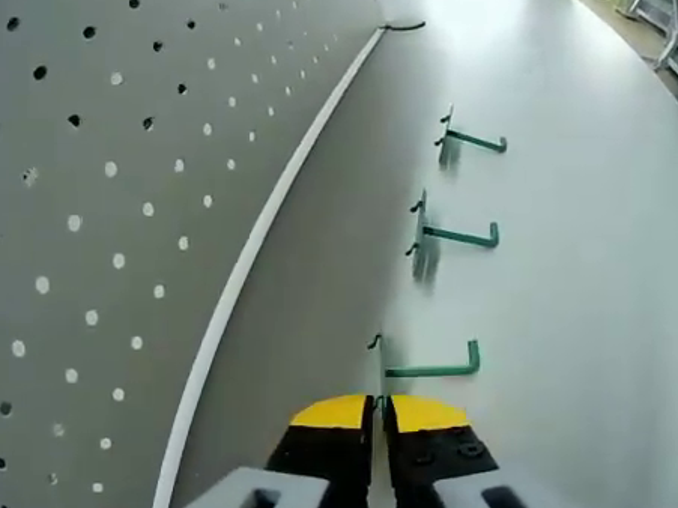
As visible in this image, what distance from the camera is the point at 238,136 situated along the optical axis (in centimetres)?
16.4

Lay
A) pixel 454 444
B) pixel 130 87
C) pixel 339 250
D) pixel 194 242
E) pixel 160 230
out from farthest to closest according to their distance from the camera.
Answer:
pixel 339 250, pixel 194 242, pixel 160 230, pixel 130 87, pixel 454 444

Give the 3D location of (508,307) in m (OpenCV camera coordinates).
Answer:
(0.074, 0.024, 0.125)

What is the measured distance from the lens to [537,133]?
0.572 feet

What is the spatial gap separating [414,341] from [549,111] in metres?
0.20

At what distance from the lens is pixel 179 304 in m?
0.14

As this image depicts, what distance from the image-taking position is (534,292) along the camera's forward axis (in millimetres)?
124

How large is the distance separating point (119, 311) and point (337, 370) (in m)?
0.10

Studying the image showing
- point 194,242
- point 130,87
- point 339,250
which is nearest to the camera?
point 130,87

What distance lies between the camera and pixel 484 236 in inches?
5.81

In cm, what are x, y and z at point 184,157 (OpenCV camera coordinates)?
(-7.4, -4.4, 13.2)

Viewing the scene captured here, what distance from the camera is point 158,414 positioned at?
0.406 ft

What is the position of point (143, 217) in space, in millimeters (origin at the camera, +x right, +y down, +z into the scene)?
(-84, -15, 116)

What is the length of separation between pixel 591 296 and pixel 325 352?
12.8 cm

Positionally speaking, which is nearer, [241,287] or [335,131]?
[241,287]

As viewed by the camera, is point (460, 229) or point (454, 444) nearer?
point (454, 444)

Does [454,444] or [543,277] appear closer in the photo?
[454,444]

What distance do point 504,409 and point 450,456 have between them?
58 millimetres

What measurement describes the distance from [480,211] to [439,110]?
10.3 cm

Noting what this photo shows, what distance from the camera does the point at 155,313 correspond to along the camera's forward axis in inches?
4.96

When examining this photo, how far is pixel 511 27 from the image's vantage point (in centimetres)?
28.2

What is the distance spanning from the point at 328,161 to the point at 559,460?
8.61 inches

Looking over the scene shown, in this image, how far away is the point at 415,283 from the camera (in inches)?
5.78
